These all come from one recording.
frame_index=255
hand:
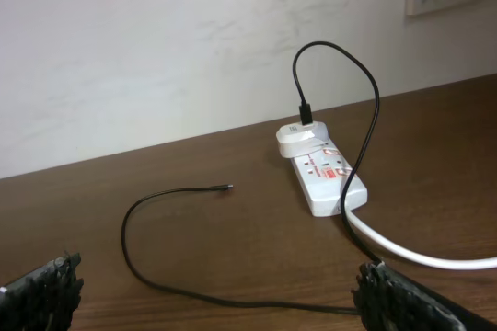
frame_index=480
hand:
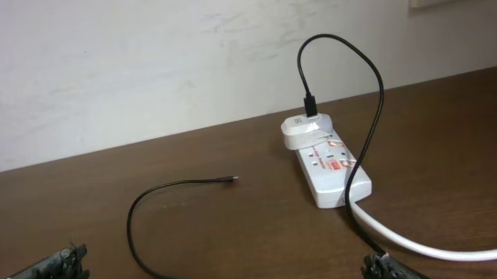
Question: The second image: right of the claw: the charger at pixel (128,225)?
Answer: No.

